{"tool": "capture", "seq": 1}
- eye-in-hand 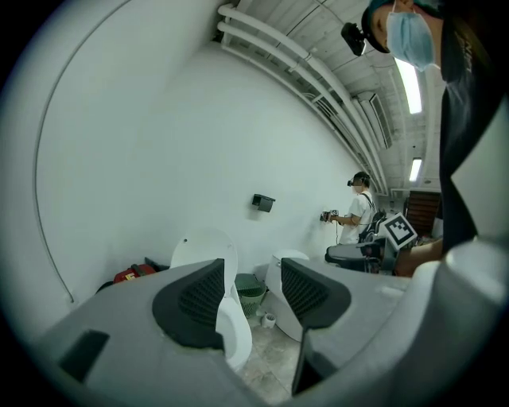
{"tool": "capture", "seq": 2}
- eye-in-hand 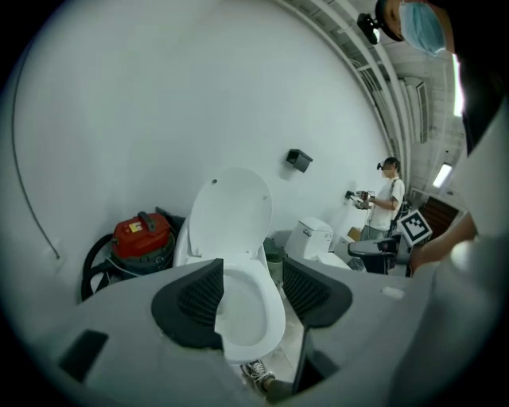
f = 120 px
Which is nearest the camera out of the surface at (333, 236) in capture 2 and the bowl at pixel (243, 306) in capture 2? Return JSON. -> {"estimate": "bowl at pixel (243, 306) in capture 2"}
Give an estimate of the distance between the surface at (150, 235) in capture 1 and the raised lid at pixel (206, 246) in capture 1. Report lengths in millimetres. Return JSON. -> {"estimate_mm": 525}
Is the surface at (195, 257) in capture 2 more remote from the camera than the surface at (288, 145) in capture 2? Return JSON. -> {"estimate": false}
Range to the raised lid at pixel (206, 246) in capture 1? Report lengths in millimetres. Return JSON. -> {"estimate_mm": 630}
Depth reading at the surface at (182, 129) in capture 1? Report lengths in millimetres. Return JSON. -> {"estimate_mm": 781}
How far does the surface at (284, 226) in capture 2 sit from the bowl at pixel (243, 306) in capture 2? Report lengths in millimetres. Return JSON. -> {"estimate_mm": 839}
